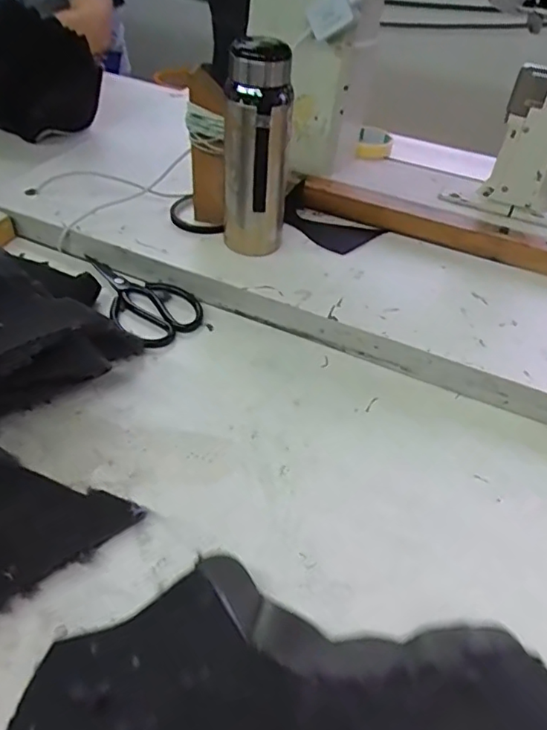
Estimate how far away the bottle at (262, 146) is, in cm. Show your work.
Endpoints: (262, 37), (252, 256)
True span ≈ 25.6 cm
Span in the image = √((262 − 252)² + (256 − 37)²) = 219 px
Focal length ≈ 580 px
Distance = focal length × true span / span in the image = 580 × 25.6 / 219 = 67.8 cm
